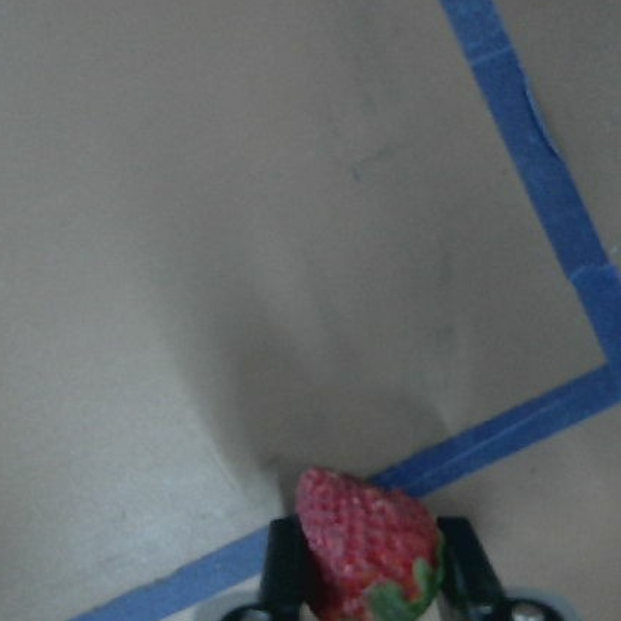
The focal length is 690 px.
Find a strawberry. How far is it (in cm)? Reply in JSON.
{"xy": [372, 537], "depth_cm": 13.3}
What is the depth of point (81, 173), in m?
0.15
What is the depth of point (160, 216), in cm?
14.9
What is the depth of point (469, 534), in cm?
14.8
